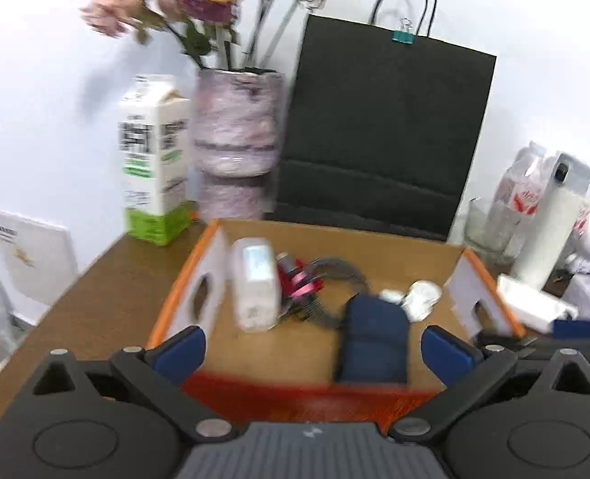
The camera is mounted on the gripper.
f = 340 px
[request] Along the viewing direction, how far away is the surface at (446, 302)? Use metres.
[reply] 0.412m
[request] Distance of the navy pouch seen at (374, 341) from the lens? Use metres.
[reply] 0.299m
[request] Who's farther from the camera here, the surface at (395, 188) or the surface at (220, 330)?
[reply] the surface at (395, 188)
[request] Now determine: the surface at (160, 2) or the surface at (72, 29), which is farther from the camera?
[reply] the surface at (72, 29)
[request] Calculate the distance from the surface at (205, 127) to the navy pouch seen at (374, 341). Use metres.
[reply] 0.339m
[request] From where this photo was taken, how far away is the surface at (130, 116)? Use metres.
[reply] 0.376m
